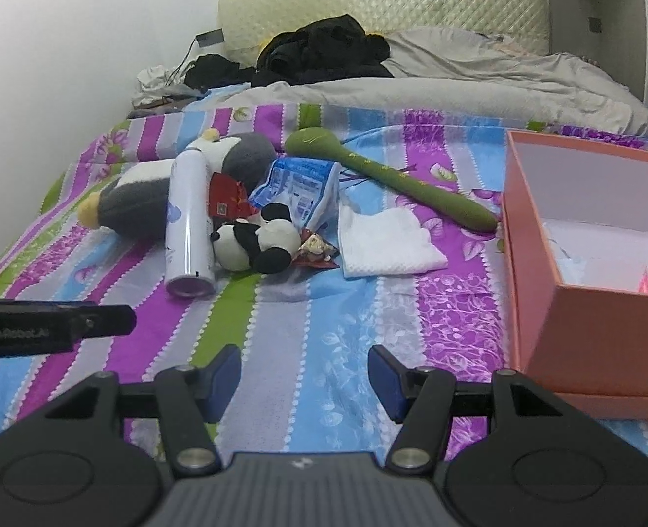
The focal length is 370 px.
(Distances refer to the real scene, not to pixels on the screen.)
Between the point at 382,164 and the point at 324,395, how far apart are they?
15.43 inches

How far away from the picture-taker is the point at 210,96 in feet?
4.94

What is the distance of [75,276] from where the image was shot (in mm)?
471

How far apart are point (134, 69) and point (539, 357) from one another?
2.18 meters

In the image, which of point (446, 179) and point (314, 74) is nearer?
point (446, 179)

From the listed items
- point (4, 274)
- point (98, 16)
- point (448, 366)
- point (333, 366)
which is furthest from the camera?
point (98, 16)

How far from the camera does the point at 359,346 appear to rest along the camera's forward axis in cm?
31.1

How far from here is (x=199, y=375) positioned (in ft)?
0.33

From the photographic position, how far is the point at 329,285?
375mm

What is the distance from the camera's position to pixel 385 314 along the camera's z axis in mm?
334

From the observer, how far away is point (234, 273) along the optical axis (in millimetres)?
441

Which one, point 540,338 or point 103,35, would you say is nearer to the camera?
point 540,338

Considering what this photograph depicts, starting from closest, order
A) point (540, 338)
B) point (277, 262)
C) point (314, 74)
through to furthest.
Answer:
point (540, 338) < point (277, 262) < point (314, 74)

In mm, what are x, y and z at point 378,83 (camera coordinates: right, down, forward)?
(127, -409, 761)

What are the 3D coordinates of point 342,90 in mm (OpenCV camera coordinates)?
(47, -402, 785)

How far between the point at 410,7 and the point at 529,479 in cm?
208.0

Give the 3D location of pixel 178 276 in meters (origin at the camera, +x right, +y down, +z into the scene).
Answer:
(-0.157, 0.014, 0.375)

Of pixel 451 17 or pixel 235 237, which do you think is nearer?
pixel 235 237

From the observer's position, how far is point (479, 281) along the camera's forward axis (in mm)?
355

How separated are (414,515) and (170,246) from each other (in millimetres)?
403

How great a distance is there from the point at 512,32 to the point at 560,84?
108.6 centimetres

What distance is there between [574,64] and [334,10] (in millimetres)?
1261

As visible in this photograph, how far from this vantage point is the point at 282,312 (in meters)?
0.36
